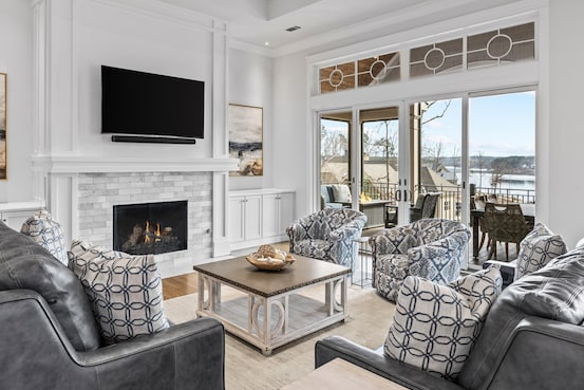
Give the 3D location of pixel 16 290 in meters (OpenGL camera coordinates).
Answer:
(-0.91, -0.31, -1.37)

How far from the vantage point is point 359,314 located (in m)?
3.70

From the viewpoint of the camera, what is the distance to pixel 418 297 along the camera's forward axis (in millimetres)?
1465

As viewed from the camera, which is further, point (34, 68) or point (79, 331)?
point (34, 68)

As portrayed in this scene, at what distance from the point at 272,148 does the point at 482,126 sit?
3.41m

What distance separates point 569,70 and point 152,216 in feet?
15.5

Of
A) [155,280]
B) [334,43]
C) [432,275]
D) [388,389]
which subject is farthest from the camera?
[334,43]

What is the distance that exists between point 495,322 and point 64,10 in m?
4.70

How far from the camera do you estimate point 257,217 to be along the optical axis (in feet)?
21.5

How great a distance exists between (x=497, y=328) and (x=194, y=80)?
4755mm

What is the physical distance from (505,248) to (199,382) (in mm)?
4158

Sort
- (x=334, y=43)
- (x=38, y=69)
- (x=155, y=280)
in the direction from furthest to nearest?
(x=334, y=43), (x=38, y=69), (x=155, y=280)

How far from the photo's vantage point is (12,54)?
442 cm

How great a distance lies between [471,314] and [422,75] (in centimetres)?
450

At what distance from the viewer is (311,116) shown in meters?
6.66

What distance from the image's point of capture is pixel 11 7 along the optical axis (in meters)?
4.40

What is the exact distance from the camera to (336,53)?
6.19 m

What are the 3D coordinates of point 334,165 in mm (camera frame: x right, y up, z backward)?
(653, 460, -6572)

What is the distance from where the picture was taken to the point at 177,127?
513 cm

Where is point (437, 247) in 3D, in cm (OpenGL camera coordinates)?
(125, -45, -368)

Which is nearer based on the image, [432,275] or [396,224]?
[432,275]

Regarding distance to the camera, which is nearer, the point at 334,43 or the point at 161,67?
the point at 161,67

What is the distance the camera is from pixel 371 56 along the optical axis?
5890 mm
